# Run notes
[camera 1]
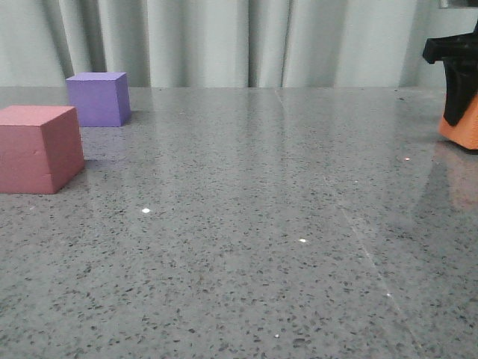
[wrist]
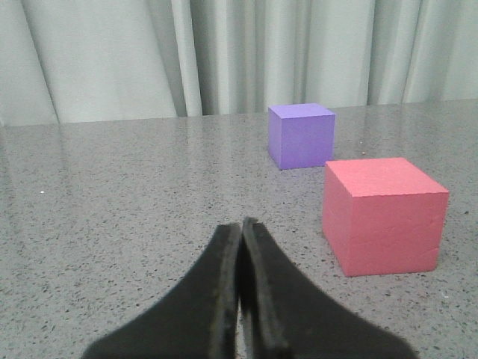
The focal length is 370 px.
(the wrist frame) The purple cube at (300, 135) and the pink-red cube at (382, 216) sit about 18.5 cm from each other.
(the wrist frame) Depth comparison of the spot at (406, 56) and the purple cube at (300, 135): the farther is the spot at (406, 56).
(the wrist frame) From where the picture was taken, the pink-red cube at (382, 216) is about 22.6 cm away.
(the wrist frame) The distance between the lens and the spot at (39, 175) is 41.8 cm.
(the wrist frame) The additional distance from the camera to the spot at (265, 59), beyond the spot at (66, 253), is 37.5 cm.
